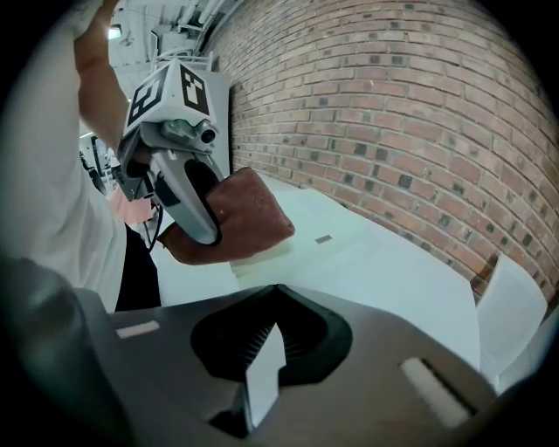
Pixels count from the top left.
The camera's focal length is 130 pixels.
Seen from the camera, the spot at (277,172) lies at a depth of 0.75 meters.
Straight-line distance, the spot at (277,172) to the spot at (279,108): 0.35 meters.
The range from the camera to the spot at (279,108) is 0.57 meters.
Comparing how far the spot at (294,104) and the spot at (196,197) are from the camera, the farther is the spot at (294,104).
The straight-line distance between the spot at (278,338) and the spot at (294,104) is 0.80 meters.
